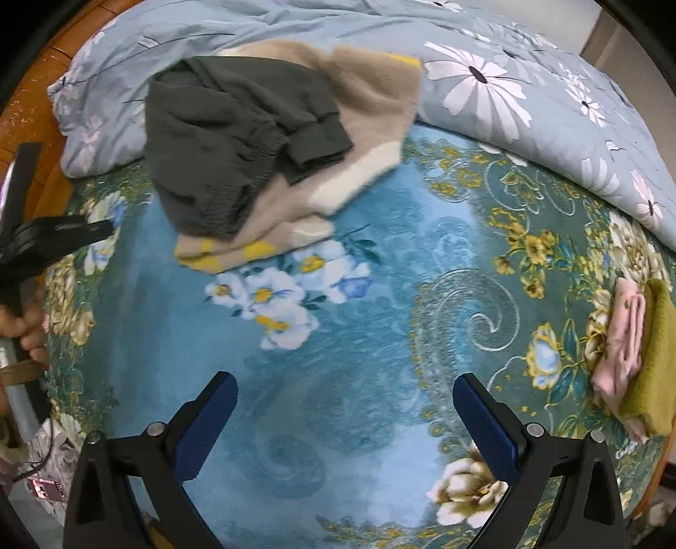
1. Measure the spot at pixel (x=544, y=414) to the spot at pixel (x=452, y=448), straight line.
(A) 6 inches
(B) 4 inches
A
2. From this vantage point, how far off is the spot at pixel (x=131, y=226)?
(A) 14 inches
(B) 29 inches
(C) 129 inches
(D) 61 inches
A
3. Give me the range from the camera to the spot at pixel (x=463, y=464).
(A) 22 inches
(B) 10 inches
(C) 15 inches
B
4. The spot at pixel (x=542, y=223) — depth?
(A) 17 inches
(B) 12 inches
B
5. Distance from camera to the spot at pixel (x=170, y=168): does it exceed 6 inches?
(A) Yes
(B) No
A
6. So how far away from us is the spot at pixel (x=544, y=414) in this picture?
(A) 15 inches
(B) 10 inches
B
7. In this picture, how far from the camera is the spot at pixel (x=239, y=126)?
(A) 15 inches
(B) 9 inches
B
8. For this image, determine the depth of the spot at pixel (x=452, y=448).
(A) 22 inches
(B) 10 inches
B
